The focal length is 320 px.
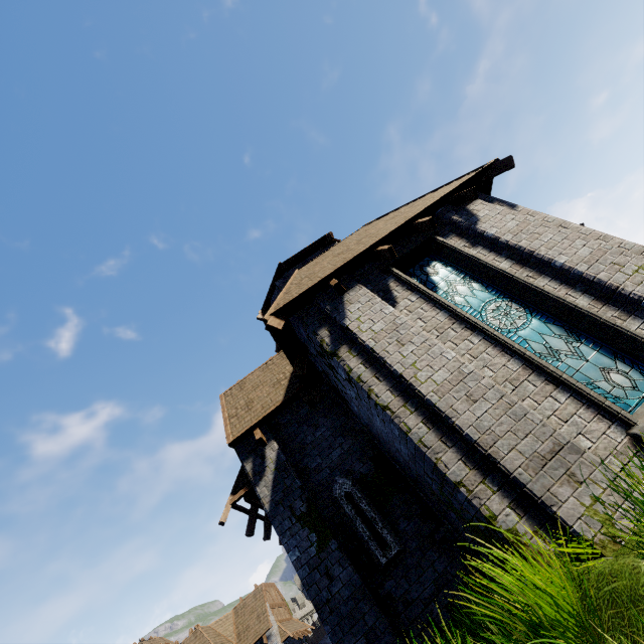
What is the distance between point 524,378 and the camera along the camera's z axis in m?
5.18

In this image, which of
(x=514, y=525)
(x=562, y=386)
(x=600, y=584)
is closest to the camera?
(x=600, y=584)

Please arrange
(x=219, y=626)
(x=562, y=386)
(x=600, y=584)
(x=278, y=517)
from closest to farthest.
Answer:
(x=600, y=584) → (x=562, y=386) → (x=278, y=517) → (x=219, y=626)

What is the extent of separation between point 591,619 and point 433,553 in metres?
4.63

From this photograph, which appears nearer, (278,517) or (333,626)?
(333,626)

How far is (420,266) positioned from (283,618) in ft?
110

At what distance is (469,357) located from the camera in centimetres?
563

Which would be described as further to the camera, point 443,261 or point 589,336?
point 443,261

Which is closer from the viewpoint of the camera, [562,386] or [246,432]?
[562,386]

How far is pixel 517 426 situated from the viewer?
4.58 m

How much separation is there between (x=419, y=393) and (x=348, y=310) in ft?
7.42

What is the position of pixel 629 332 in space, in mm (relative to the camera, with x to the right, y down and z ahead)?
(4911, 169, 5145)

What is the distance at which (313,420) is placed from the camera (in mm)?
8805

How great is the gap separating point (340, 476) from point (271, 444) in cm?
198

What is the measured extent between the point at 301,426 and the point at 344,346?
3.50 metres

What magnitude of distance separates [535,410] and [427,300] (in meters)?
2.72

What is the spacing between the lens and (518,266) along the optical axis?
662cm

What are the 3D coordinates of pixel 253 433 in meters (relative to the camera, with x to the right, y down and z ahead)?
(-1.87, 3.02, 8.74)

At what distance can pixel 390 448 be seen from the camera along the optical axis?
272 inches

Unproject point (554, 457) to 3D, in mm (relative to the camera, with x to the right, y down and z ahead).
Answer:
(3069, 1783, 4242)

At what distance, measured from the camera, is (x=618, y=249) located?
238 inches

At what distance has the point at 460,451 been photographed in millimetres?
4730

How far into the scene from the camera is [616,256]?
5957mm
